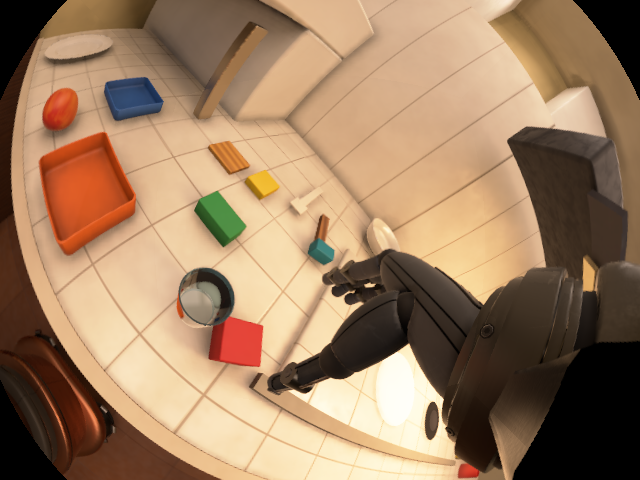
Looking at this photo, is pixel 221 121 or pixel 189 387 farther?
pixel 221 121

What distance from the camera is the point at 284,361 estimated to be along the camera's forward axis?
25.6cm

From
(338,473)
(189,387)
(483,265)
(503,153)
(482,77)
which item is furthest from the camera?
(483,265)

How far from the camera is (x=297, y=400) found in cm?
22.8

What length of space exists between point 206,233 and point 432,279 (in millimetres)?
294

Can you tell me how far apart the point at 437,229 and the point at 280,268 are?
0.553 metres

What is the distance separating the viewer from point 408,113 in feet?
1.640

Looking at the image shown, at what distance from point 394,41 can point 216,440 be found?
36.03 inches

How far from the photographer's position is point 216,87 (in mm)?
308

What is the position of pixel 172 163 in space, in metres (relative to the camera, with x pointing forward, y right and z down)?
(0.276, -0.248, -0.128)

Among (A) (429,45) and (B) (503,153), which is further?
(B) (503,153)

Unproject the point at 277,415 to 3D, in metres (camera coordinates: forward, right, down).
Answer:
(0.210, -0.057, 0.236)

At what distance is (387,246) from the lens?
66.7 centimetres

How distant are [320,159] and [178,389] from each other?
699 millimetres

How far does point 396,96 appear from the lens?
0.486 metres

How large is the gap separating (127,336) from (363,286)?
0.256 m

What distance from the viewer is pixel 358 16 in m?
0.290

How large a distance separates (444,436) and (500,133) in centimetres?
99.5

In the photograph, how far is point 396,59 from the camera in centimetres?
42.3

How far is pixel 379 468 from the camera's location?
0.234m

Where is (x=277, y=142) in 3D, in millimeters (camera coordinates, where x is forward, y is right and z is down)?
(537, -119, -273)

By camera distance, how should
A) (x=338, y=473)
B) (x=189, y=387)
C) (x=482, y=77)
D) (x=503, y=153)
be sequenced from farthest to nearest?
(x=503, y=153) → (x=482, y=77) → (x=338, y=473) → (x=189, y=387)

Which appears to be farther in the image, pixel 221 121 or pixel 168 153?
pixel 221 121
